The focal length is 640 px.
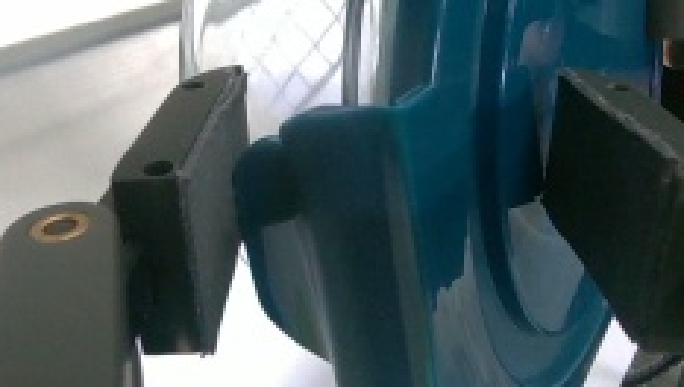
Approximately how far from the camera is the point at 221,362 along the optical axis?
0.357 meters

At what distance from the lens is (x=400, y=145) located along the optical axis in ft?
0.271

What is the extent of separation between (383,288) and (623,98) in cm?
4.7

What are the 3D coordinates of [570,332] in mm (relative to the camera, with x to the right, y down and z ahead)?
(56, 34, 158)

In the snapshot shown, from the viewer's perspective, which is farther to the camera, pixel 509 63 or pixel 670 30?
pixel 670 30

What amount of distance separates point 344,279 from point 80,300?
1.55 inches

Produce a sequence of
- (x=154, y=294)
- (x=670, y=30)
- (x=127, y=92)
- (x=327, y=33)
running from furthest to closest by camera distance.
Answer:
(x=127, y=92), (x=670, y=30), (x=327, y=33), (x=154, y=294)

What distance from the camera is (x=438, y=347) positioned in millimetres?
96

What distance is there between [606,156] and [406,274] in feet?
0.114

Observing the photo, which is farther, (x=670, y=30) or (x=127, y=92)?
(x=127, y=92)

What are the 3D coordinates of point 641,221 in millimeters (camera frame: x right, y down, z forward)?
(40, 4, 85)

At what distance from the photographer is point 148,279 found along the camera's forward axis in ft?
0.261

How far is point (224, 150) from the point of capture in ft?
0.306

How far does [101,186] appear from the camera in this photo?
13.91 inches

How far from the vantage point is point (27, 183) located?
33.4 cm

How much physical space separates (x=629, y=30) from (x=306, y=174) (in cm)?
11.8

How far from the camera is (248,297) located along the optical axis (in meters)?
0.382

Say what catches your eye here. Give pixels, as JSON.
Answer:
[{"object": "clear glass bowl", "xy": [280, 1]}]
